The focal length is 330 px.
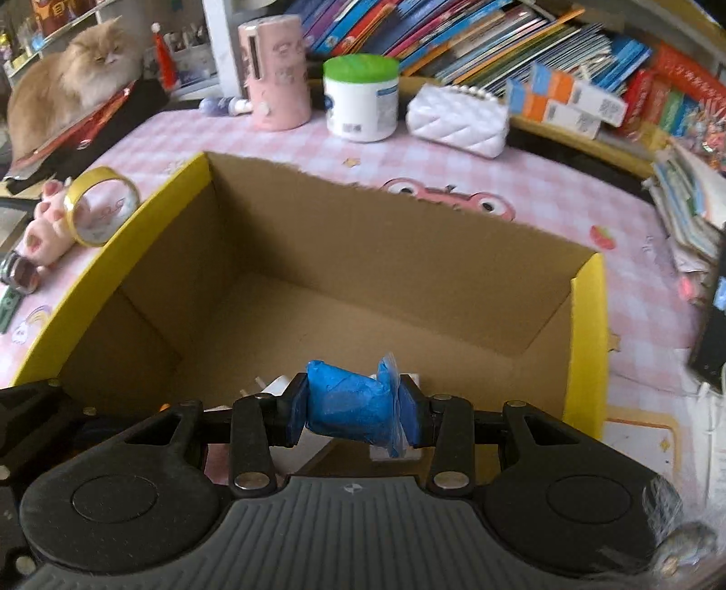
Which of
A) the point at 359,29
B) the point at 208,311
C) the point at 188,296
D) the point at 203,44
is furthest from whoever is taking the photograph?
the point at 203,44

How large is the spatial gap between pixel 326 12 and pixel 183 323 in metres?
0.51

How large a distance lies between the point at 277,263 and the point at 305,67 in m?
0.32

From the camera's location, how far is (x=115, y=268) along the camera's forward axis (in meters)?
0.15

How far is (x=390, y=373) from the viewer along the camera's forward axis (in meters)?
0.13

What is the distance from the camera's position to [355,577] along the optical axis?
3.5 cm

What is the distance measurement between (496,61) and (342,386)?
0.51 metres

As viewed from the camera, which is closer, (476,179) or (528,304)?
(528,304)

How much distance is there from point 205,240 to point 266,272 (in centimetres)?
6.3

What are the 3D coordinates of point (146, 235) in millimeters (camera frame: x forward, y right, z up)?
(168, -117, 38)

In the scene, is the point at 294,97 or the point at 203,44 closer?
the point at 294,97

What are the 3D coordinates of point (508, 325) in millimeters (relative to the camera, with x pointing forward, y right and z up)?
(199, 100, -15)

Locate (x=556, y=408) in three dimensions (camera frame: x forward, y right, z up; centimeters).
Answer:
(12.5, 9.1, -4.7)

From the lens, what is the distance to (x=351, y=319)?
25.3 cm

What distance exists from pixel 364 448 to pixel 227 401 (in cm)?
10.0

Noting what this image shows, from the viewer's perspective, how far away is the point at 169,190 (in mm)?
174

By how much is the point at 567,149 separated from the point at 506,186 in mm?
166

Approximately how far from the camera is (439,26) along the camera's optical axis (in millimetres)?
364

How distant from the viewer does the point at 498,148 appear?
0.35 meters

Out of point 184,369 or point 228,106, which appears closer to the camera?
point 184,369

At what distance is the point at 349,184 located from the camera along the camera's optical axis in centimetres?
16.9

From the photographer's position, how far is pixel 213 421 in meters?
0.08

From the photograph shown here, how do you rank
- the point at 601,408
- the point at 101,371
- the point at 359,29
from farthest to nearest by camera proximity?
the point at 359,29
the point at 101,371
the point at 601,408
